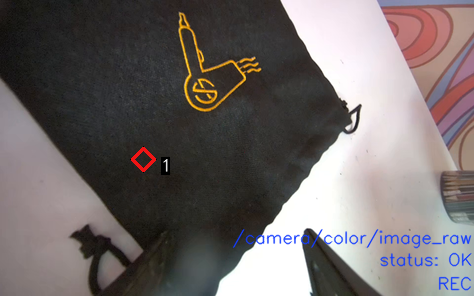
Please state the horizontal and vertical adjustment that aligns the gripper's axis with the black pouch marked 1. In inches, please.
left 2.0 inches, then up 1.6 inches

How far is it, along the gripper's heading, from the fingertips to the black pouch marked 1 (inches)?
0.6 inches

